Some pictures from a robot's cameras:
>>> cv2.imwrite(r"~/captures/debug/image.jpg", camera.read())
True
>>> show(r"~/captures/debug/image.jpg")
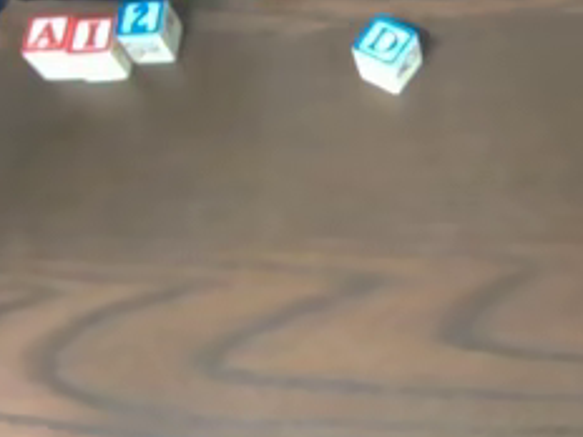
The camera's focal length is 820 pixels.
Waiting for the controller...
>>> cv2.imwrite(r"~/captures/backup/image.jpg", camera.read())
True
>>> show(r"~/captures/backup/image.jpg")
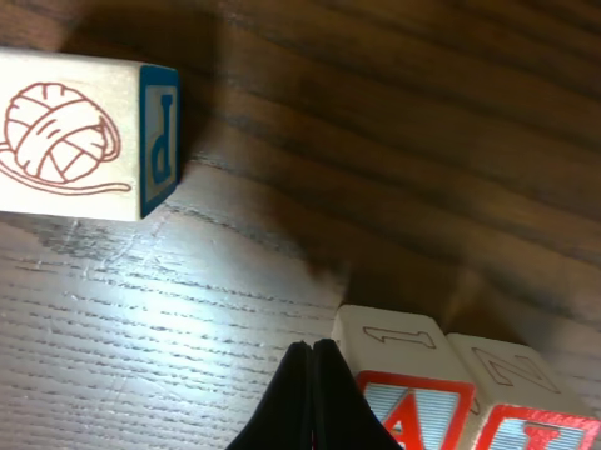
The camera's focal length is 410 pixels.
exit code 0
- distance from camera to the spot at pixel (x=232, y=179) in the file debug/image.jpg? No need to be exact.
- 52 cm
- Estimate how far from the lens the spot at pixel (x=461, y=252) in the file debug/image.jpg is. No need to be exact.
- 45 cm
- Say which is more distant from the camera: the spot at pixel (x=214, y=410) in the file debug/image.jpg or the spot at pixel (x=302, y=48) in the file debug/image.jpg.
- the spot at pixel (x=302, y=48) in the file debug/image.jpg
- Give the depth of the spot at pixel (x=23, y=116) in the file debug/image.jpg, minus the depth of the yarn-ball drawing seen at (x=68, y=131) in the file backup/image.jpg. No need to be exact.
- 50 cm
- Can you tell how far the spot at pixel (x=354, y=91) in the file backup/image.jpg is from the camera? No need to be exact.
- 10 cm
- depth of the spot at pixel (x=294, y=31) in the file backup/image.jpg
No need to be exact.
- 10 cm
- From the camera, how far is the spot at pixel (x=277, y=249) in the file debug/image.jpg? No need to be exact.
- 49 cm
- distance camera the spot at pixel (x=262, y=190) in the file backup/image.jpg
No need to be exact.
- 11 cm
